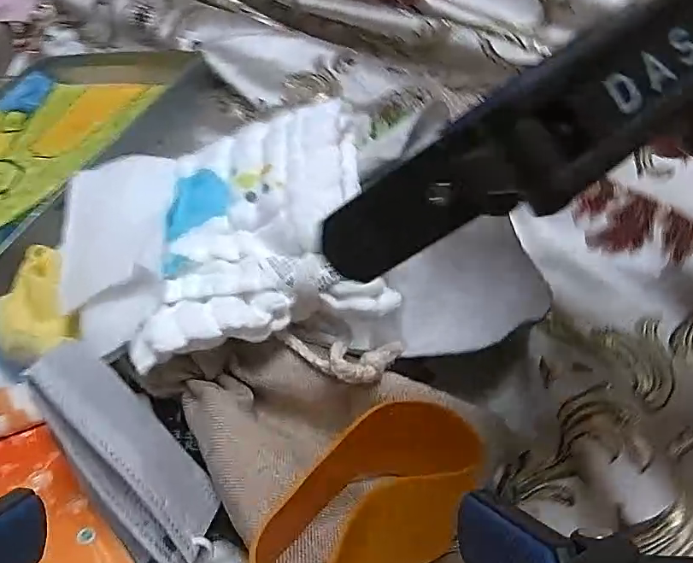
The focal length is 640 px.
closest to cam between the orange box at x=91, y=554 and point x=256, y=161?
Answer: Looks like the orange box at x=91, y=554.
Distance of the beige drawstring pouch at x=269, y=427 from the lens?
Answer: It's roughly 23.9 centimeters from the lens.
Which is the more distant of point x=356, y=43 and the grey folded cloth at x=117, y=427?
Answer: Point x=356, y=43 is further.
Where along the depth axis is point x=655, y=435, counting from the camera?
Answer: The depth is 19.9 centimeters.
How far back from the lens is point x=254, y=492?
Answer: The depth is 21.7 centimeters.
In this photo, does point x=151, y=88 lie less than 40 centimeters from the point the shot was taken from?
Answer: No
